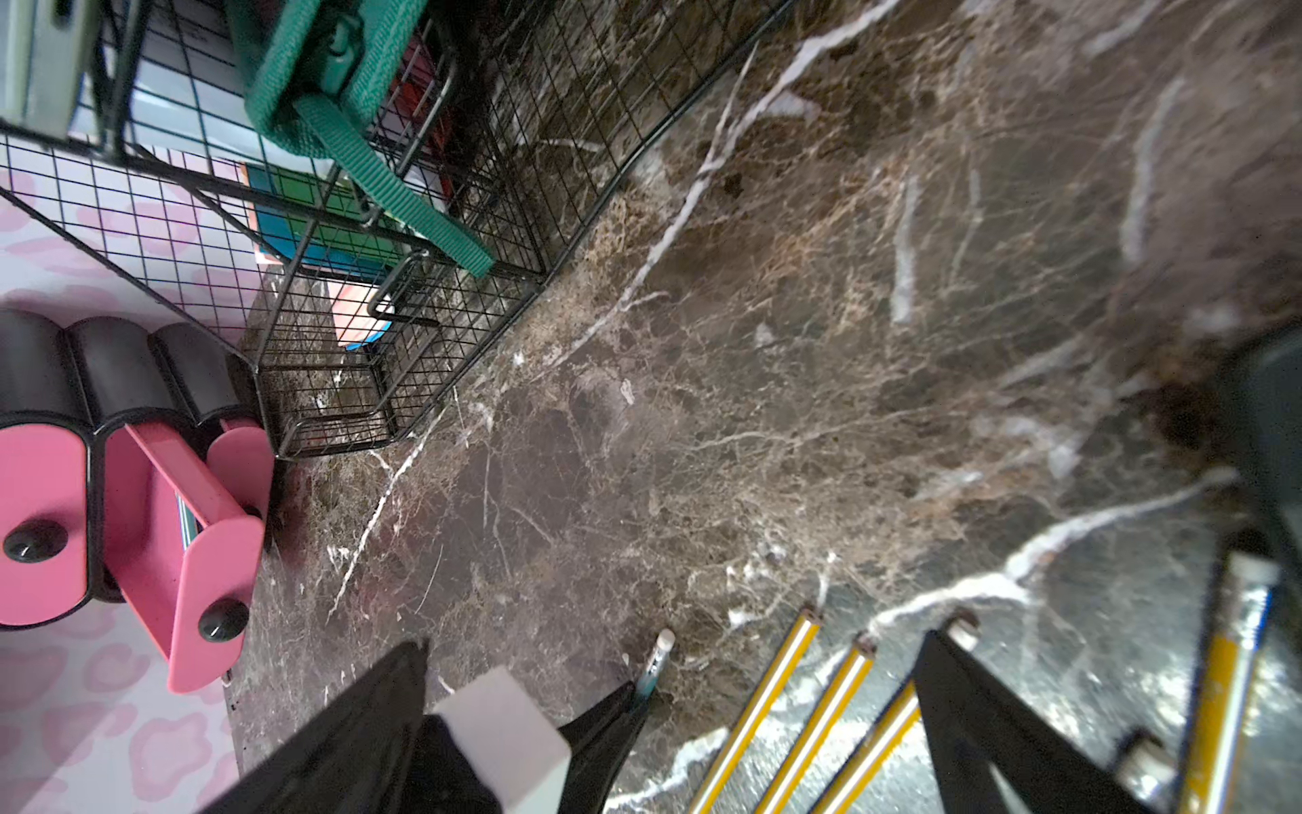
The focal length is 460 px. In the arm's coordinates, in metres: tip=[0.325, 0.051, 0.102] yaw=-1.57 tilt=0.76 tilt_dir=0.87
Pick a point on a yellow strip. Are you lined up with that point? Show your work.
Yellow strip: at (807, 625)
Going straight down, the gripper lands at: (805, 557)
Gap right in the image ≈ 0.002 m
Gap up in the image ≈ -0.023 m
Image right, in the arm's axes = (cos(yaw), sin(yaw)) = (cos(-1.57), sin(-1.57)) = (0.001, -1.000)
Image up, in the arm's axes = (-sin(yaw), cos(yaw)) = (1.000, 0.001)
Move = gap right × image right + gap up × image up = 0.002 × (0.001, -1.000) + (-0.023) × (1.000, 0.001) = (-0.023, -0.002) m
Target = tip + move = (0.325, 0.051) + (-0.023, -0.002) = (0.302, 0.049) m
Length of the move = √((-0.023)² + (-0.002)²) = 0.023 m
Lined up (within 0.02 m)? 0.023 ≥ 0.02, so no
